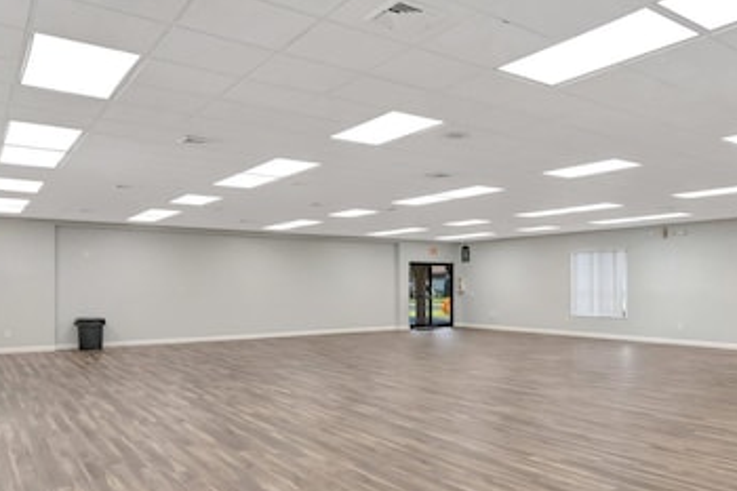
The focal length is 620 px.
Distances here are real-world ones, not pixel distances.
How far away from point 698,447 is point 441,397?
3177mm

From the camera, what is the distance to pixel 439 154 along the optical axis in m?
6.34

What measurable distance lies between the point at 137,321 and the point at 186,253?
1.85 m

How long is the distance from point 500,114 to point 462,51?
1.36 m

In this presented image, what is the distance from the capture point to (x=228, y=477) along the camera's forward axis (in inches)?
170

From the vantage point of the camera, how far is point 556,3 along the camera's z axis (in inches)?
114

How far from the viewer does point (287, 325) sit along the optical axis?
54.7 feet

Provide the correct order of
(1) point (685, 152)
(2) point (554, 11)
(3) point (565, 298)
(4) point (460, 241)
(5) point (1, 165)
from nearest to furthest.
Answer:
(2) point (554, 11), (1) point (685, 152), (5) point (1, 165), (3) point (565, 298), (4) point (460, 241)

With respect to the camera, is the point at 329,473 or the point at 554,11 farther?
the point at 329,473

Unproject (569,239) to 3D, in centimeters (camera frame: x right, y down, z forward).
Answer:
(526, -16, 1547)

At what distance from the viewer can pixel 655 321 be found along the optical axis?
13205 millimetres

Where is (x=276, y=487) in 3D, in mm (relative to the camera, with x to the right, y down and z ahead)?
(-557, 1552, 4028)

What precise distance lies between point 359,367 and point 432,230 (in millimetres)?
5674

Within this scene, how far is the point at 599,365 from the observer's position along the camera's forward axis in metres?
9.61

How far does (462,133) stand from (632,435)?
302 cm

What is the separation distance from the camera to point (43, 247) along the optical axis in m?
14.2

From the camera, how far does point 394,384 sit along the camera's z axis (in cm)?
818

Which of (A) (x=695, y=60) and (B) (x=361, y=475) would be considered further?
(B) (x=361, y=475)

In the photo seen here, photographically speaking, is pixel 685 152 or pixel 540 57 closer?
pixel 540 57

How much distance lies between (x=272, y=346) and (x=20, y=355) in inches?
183

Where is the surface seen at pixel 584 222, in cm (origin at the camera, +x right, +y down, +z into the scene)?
(460, -49, 1257)

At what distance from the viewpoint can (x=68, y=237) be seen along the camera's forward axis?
47.7 feet

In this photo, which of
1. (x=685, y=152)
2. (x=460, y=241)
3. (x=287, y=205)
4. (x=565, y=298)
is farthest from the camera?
(x=460, y=241)
